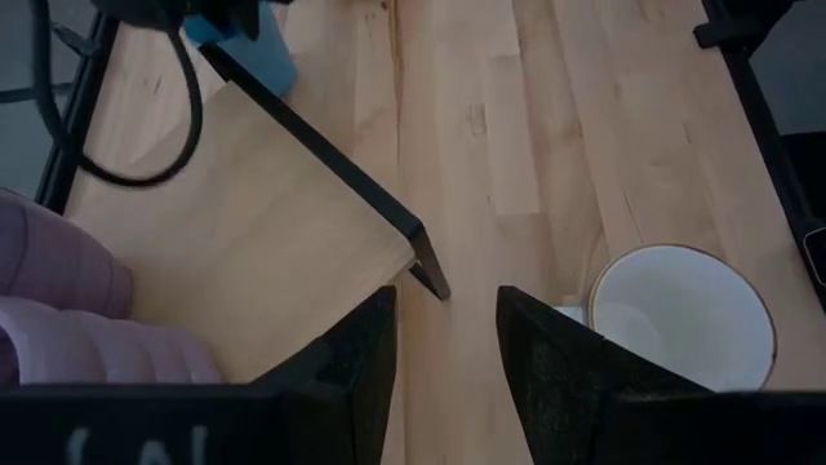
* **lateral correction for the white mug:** right
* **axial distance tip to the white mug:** 13 cm
